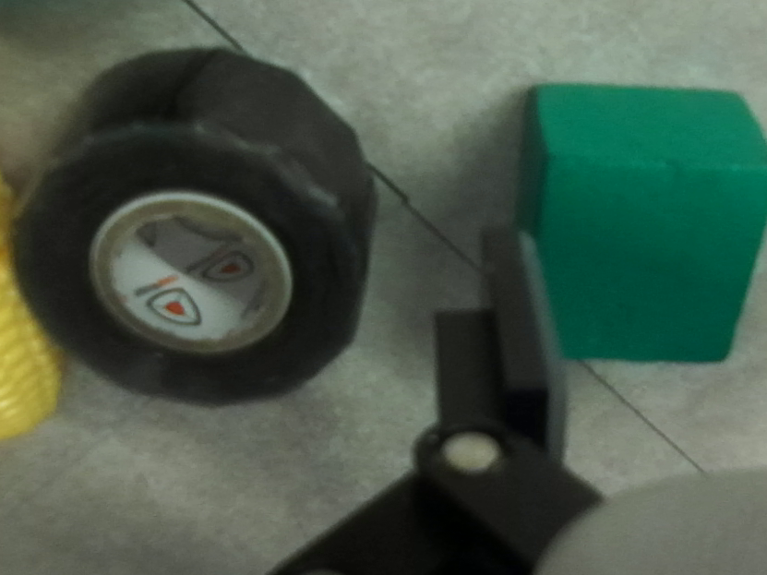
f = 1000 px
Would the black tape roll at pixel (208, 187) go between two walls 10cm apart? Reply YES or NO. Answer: YES.
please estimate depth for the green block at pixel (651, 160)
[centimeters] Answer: About 14.9cm.
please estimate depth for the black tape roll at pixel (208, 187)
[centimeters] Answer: About 14.5cm.
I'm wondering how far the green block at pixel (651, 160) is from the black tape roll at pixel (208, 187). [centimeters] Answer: About 6.5cm.
